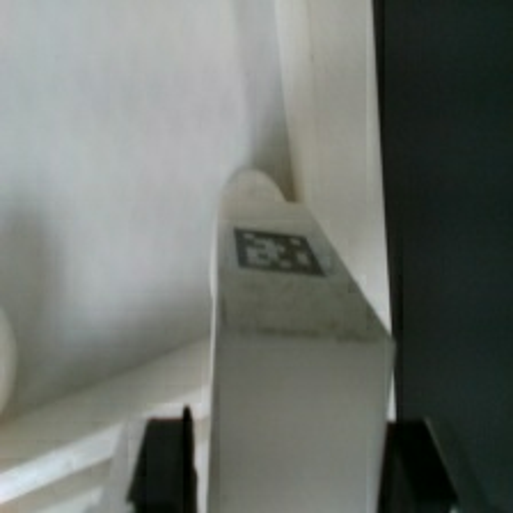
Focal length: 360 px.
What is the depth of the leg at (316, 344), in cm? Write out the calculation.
Real size ~ 3.1 cm
Edge pixels: (216, 341), (392, 347)
Size in pixels = sqrt((392 - 216)**2 + (347 - 341)**2) = 176 px
Depth = focal length * real size / size in pixels = 360 * 3.1 / 176 = 6.3 cm
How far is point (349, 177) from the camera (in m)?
0.122
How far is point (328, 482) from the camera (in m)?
0.067
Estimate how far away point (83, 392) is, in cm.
15.1
